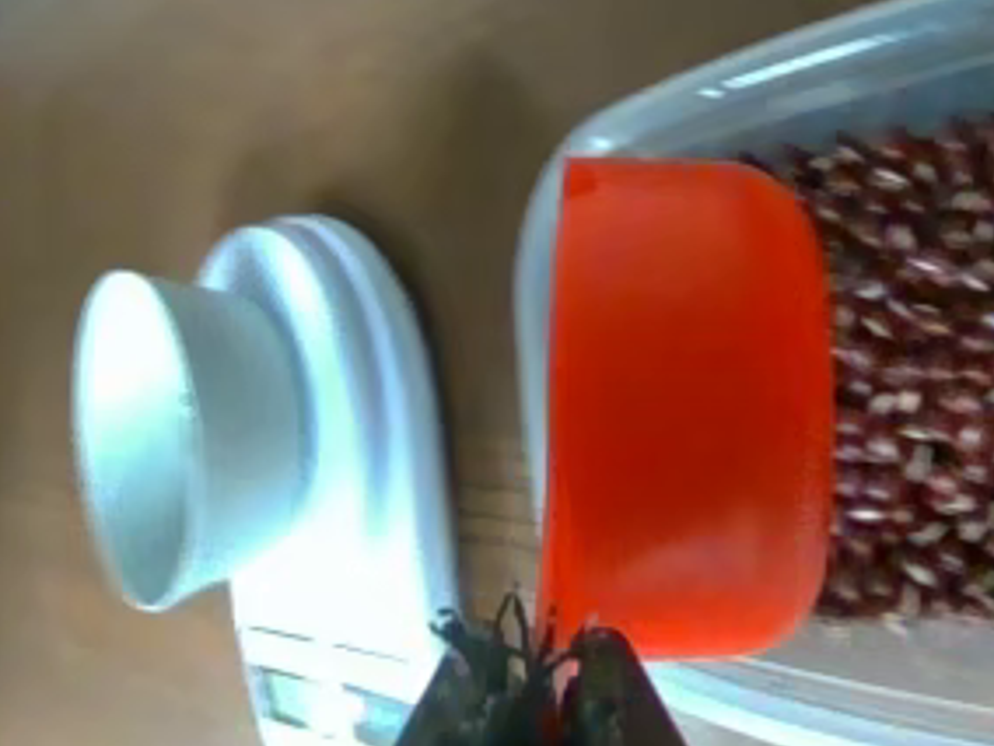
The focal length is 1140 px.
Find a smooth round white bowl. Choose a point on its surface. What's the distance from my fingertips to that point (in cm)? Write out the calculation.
Where the fingertips would meet: at (557, 684), depth ≈ 9.5 cm
Smooth round white bowl: at (187, 369), depth ≈ 36.5 cm
Ahead = object depth − fingertip depth = 36.5 − 9.5 = 27.0 cm
Right of the fingertips ≈ -12.0 cm
Down from the fingertips ≈ -0.2 cm
Distance = √(ahead² + right² + down²) = √(27.0² + (-12.0)² + (-0.2)²) = 29.5 cm
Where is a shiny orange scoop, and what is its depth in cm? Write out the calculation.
Location: (691, 397)
Edge pixels: (551, 404), (831, 416)
Size in pixels = √((831 − 551)² + (416 − 404)²) = 280 px
True size ≈ 3.1 cm
Distance = focal length × true size ÷ size in pixels = 1140 × 3.1 ÷ 280 = 12.6 cm
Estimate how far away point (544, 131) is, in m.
0.35
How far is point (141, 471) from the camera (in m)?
0.45
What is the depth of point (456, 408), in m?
0.40
